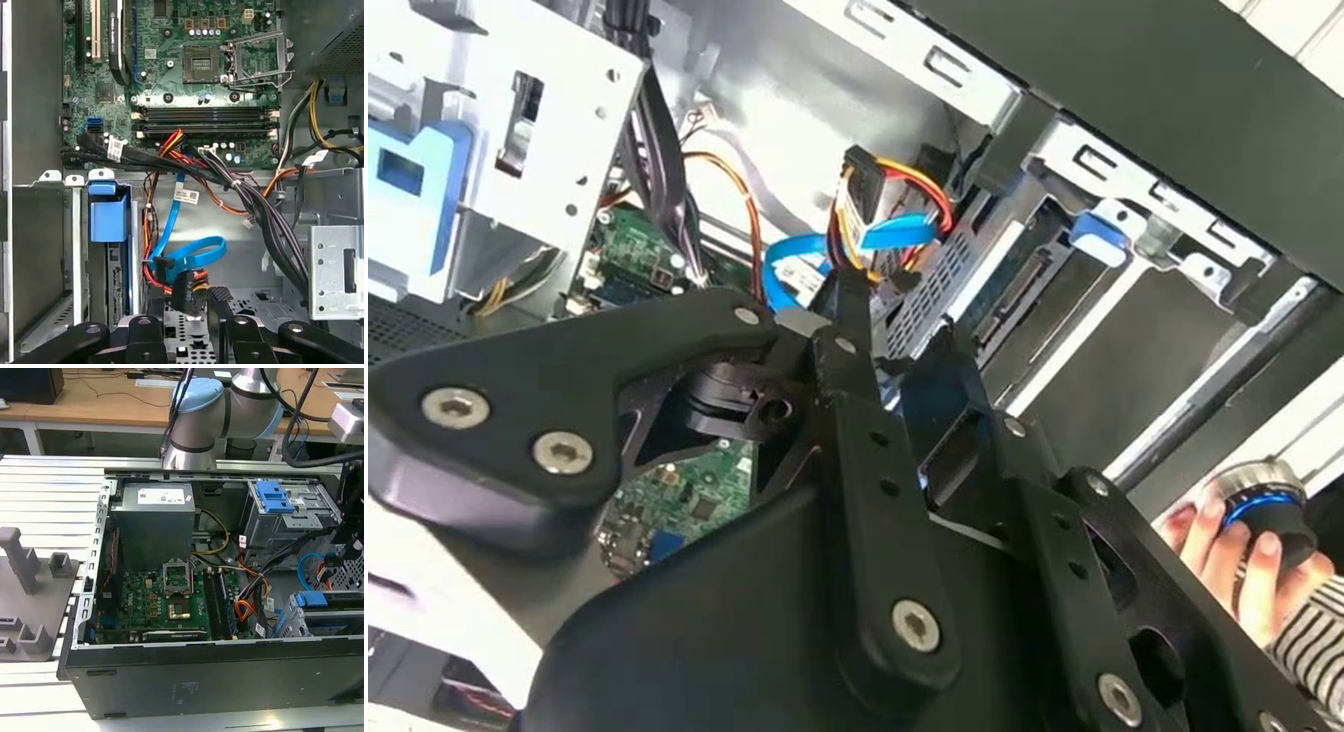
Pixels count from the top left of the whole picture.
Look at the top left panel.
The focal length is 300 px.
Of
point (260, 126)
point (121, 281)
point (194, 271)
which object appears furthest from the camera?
point (260, 126)

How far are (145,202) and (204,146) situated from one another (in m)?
0.088

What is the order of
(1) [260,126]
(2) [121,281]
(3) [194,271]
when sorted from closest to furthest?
(3) [194,271] → (2) [121,281] → (1) [260,126]

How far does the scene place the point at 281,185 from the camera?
0.321 m

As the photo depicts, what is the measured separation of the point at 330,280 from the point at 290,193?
0.416 ft

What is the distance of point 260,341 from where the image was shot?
99 mm

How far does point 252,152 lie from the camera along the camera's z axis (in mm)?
343

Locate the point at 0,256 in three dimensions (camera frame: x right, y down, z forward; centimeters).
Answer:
(-11.4, 4.7, 18.1)

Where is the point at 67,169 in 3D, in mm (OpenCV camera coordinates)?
(-132, -14, 342)

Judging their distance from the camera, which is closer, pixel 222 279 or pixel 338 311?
pixel 338 311

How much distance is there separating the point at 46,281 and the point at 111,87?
0.713 feet

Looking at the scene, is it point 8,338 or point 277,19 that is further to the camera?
point 277,19

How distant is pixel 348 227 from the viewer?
19.7cm

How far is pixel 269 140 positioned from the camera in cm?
34.5

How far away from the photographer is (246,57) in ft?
1.132

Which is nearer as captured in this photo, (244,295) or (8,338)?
(8,338)

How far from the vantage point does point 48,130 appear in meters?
0.290

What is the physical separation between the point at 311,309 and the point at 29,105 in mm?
263

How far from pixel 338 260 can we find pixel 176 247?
0.629 feet

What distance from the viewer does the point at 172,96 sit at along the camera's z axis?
34.0 centimetres

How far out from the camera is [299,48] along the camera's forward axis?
30.8cm

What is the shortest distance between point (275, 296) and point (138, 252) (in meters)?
0.212

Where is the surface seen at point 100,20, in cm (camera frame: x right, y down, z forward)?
(-9.0, -17.9, 32.8)
